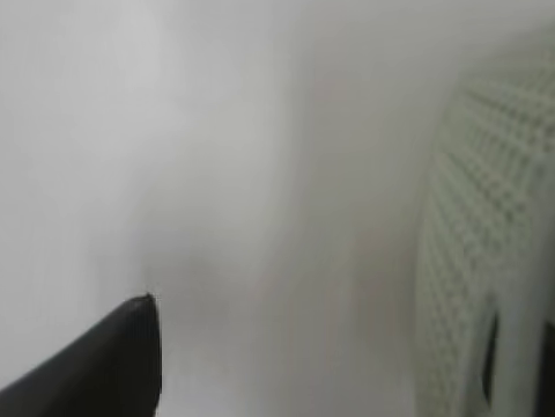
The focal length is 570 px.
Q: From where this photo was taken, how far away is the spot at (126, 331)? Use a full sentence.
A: The range from the camera to the spot at (126, 331) is 10.2cm.
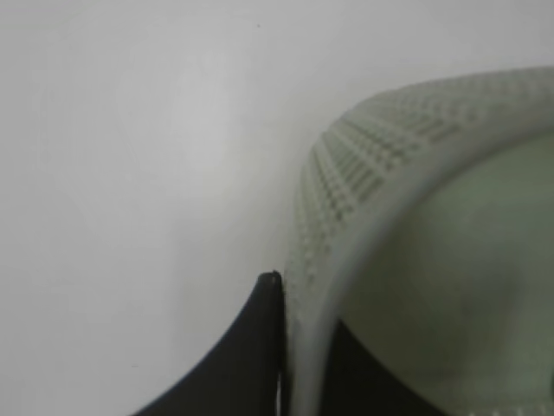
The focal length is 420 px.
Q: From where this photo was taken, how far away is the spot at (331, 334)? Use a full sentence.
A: The range from the camera to the spot at (331, 334) is 8.5cm.
